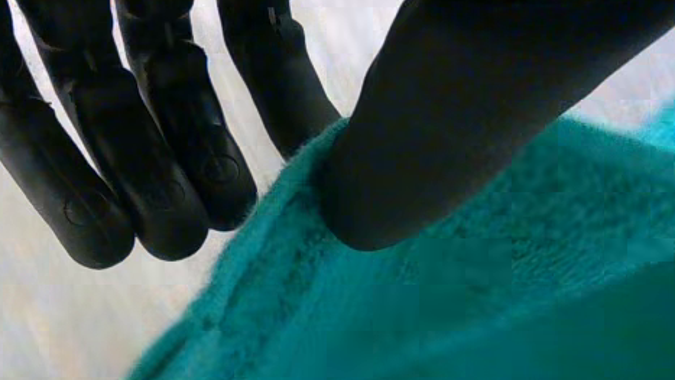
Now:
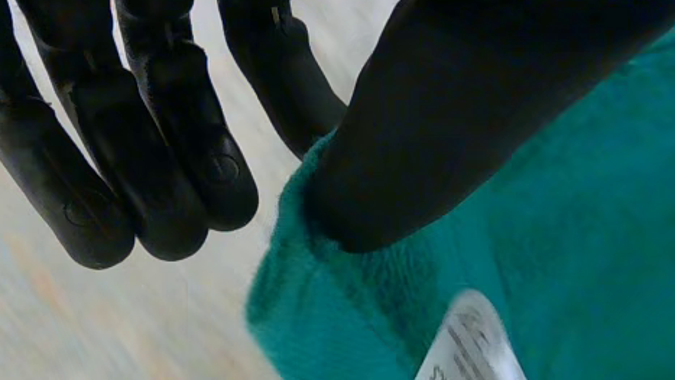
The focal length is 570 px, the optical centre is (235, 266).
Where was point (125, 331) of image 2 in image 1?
[34, 322]
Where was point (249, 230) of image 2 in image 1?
hidden
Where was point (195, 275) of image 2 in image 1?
[106, 277]
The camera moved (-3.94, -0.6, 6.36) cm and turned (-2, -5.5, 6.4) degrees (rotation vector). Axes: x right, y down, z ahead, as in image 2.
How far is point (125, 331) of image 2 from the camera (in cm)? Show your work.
Same point in image 1: (34, 322)
Lens distortion: small
With the camera's turn undone = (34, 322) rotated by (2, 5.5, -6.4) degrees = (100, 319)
Shift in x = 100 - 125 = -25 px
Pixels from centre = 100 - 235 = -135 px
Depth = (focal length × move right - pixels from centre × move ahead) / shift = (570 × (-3.94) - (-135) × 6.36) / (-25) = (-2245.8 - (-858.6)) / (-25) = -1387.2 / (-25) = 55.5 cm
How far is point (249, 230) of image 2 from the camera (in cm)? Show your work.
Same point in image 1: hidden, so can't triangulate
Depth ≈ 57.1 cm
